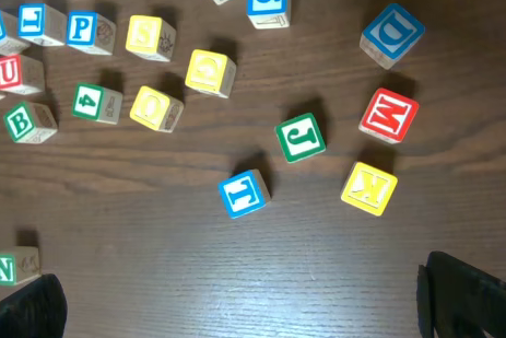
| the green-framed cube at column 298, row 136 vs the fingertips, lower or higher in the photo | higher |
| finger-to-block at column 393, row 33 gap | 227 mm |
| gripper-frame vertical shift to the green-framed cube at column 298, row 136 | 20 mm down |
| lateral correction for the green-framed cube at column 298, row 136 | 49 mm to the right |
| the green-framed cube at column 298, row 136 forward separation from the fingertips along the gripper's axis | 177 mm |
